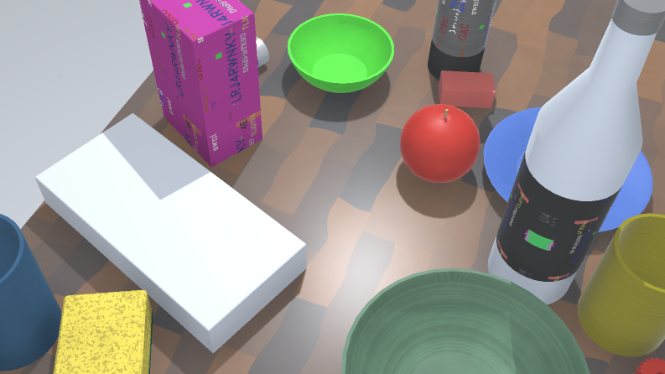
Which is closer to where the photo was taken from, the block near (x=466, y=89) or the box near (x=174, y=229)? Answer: box
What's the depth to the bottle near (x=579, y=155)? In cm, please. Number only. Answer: 51.5
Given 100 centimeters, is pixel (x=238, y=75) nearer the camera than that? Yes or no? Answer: yes
